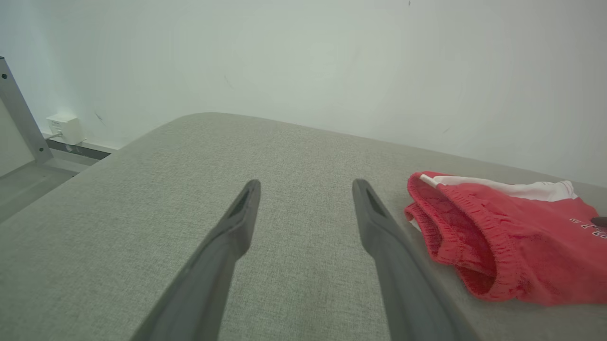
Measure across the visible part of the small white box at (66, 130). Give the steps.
Physical size ~ 11.1 cm
Edges: (60, 113), (71, 144)
Size in pixels = sqrt((71 - 60)**2 + (144 - 113)**2) = 33 px
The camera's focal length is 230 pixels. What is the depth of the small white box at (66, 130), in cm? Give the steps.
Depth = focal length * physical size / size in pixels = 230 * 11.1 / 33 = 77.4 cm
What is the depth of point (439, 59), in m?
0.497
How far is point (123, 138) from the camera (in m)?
0.766
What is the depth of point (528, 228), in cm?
17.3
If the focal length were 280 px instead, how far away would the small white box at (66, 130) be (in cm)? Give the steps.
Depth = focal length * physical size / size in pixels = 280 * 11.1 / 33 = 94.2 cm
